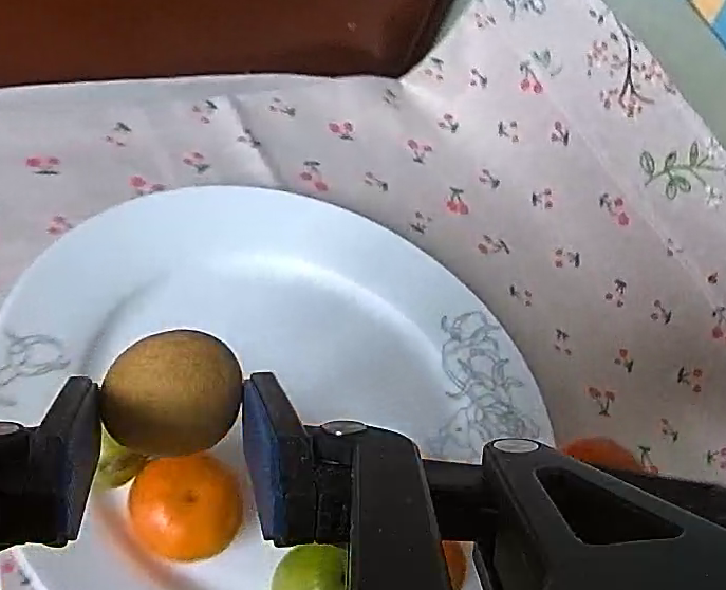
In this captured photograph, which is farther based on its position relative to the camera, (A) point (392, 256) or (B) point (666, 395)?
(B) point (666, 395)

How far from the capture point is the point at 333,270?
31.4cm

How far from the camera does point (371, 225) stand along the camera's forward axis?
327mm

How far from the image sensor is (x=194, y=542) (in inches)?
8.12

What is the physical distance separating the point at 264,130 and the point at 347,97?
57mm

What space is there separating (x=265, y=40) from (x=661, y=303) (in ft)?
0.755

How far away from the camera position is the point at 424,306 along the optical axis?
1.040 feet

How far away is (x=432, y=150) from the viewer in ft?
1.327

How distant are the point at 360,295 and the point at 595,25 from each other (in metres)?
0.177

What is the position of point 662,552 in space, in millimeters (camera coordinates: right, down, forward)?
(33, 27, 77)

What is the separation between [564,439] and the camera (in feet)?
1.045

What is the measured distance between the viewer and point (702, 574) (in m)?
0.072

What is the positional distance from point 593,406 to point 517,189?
123 millimetres

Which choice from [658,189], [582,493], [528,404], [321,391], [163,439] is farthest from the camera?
[658,189]

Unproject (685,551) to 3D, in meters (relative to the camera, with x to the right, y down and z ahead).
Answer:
(0.035, 0.027, 0.077)

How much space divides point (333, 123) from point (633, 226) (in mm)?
156

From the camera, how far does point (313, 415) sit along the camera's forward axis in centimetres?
27.3

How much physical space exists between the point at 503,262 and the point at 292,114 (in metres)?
0.124

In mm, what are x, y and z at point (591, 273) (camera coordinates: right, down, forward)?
(114, -8, 380)

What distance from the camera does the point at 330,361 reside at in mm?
290

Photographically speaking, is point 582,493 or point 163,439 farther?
point 163,439

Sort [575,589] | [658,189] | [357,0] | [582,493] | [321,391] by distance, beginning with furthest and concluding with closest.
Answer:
[357,0]
[658,189]
[321,391]
[582,493]
[575,589]

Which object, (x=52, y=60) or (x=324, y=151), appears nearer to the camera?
(x=52, y=60)
